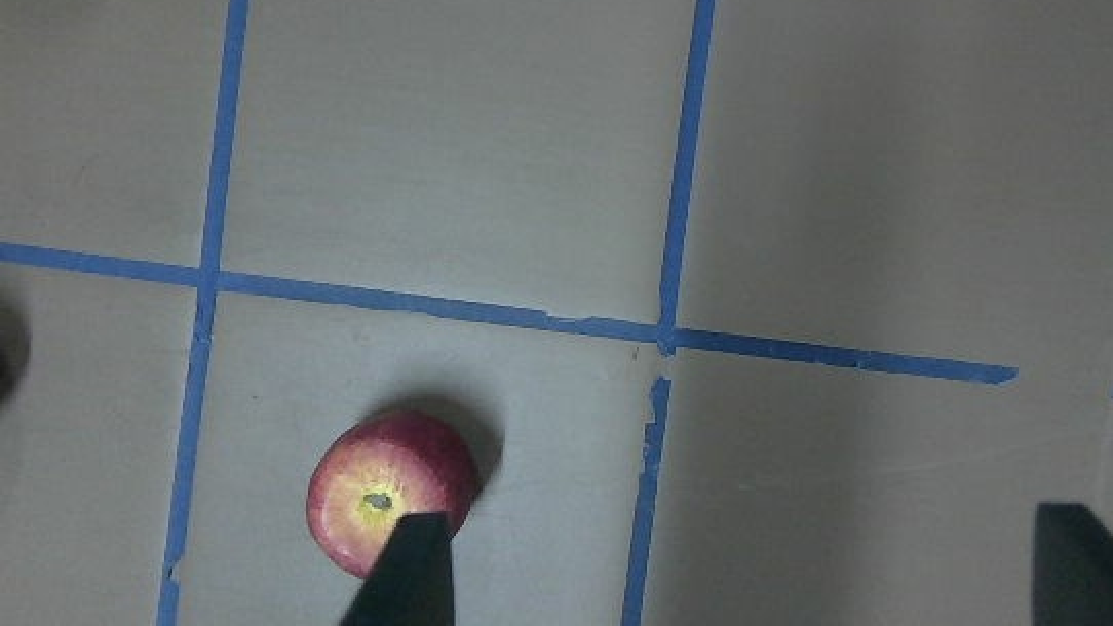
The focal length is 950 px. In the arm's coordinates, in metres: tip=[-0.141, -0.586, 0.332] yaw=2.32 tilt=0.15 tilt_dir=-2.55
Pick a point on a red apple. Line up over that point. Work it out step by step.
Red apple: at (403, 460)
Where the gripper would land: (678, 318)
Error right in the image ≈ -0.130 m
Error up in the image ≈ -0.057 m
Image right, in the arm's axes = (cos(yaw), sin(yaw)) = (cos(2.32), sin(2.32)) = (-0.681, 0.732)
Image up, in the arm's axes = (-sin(yaw), cos(yaw)) = (-0.732, -0.681)
Move = error right * image right + error up * image up = -0.130 * (-0.681, 0.732) + (-0.057) * (-0.732, -0.681) = (0.130, -0.056) m
New position = tip + move = (-0.141, -0.586) + (0.130, -0.056) = (-0.011, -0.642) m
Distance to move = sqrt(0.130^2 + (-0.056)^2) = 0.142 m
Lined up before the move (within 0.02 m)? 0.142 >= 0.02, so no
